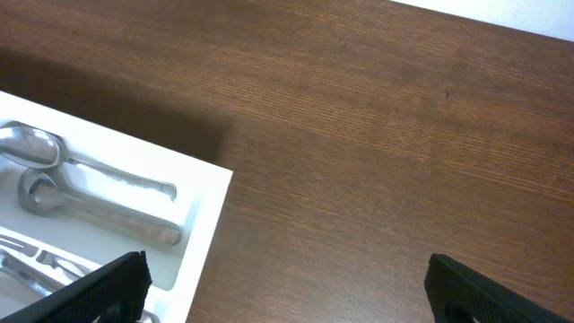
- In this image, is the surface at (438, 230) over 400 millimeters away from the camera? (Y/N)
= N
- How far is the surface at (507, 29) from me, looking through this camera, in millimeters? Digits only.
= 281
- Find which of the surface at (512, 146) and the surface at (21, 49) lies farther from the camera.
= surface at (21, 49)
- Does the surface at (366, 281) lie beyond 210 millimeters of the camera? (Y/N)
= Y
- What's the straight distance from the surface at (512, 146) over to the surface at (352, 38), in millimeters? Digits only.
= 185
